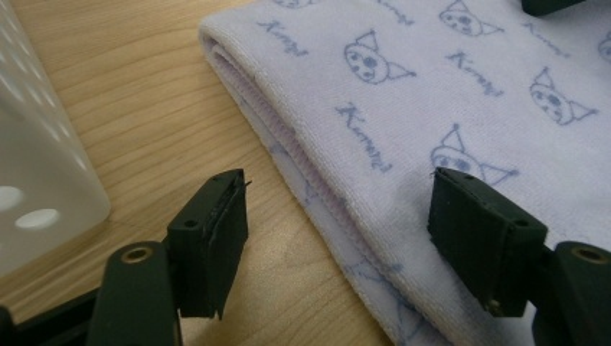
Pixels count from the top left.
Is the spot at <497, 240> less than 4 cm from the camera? Nope.
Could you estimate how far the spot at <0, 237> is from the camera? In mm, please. 83 mm.
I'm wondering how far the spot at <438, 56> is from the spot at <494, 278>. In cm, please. 9.7 cm.
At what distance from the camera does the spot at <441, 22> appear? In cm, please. 14.3 cm.
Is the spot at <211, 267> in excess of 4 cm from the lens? Yep.
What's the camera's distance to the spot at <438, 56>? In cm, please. 13.0 cm.
